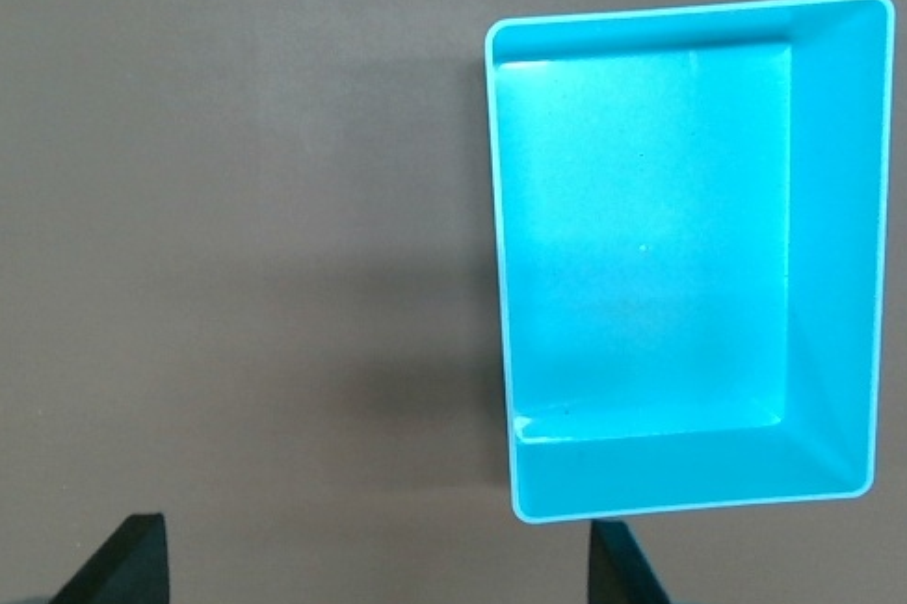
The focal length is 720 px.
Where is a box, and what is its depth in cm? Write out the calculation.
Location: (842, 255)
Endpoints: (499, 271), (885, 246)
Apparent size = sqrt((885 - 499)**2 + (271 - 246)**2) = 387 px
True size ~ 25.5 cm
Distance from the camera = focal length * true size / apparent size = 720 * 25.5 / 387 = 47.4 cm
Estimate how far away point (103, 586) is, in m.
0.121
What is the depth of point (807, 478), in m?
0.489
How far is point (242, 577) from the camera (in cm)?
59.4
